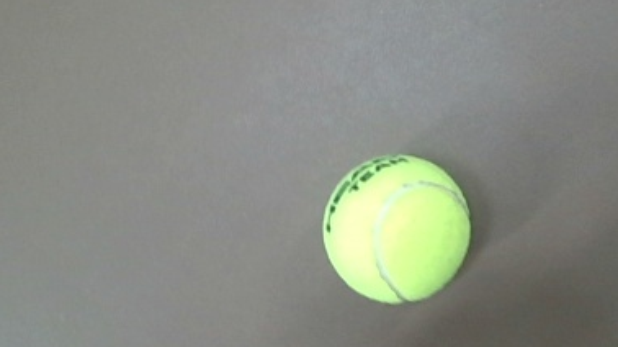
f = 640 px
**Question:** distance camera the tennis ball located at <398, 228>
(in cm) Tell me briefly.
**Answer:** Estimated at 26.3 centimetres.

**Question:** the tennis ball located at <398, 228>, width
(in cm) Tell me briefly.
**Answer:** 6.3 centimetres wide.

